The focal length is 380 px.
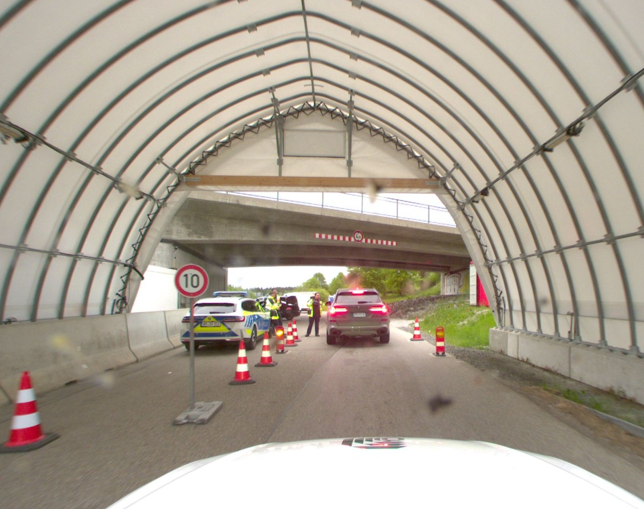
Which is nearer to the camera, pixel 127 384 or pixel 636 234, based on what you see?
pixel 636 234

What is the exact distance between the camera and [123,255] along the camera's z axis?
10.5m

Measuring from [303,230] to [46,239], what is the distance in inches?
613

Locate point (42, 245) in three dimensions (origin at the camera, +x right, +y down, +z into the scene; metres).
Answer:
(-5.07, -0.12, 7.84)

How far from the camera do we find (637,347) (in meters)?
5.22

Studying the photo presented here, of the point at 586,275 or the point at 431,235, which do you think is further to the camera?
the point at 431,235

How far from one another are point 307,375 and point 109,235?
5.78m

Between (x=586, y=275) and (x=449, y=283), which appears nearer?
(x=586, y=275)

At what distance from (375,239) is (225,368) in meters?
17.7

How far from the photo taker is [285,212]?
20.7 metres

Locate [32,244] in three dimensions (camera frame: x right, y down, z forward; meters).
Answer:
(-5.09, -0.13, 7.61)

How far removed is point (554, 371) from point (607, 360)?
1457 mm

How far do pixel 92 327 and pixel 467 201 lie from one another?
9.07 meters

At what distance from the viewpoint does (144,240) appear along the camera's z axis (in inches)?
435

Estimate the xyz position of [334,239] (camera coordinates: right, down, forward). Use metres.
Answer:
(0.92, -0.86, 23.60)

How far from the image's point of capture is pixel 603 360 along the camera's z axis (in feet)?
18.3

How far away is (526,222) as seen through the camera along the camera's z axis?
309 inches

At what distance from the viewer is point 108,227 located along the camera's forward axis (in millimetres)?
9511

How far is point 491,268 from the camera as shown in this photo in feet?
34.1

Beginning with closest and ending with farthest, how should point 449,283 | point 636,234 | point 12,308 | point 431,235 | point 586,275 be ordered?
point 636,234
point 586,275
point 12,308
point 431,235
point 449,283

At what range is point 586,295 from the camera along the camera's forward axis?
647cm

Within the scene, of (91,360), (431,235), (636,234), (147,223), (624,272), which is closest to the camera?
(636,234)

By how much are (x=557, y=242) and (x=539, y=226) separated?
588 millimetres
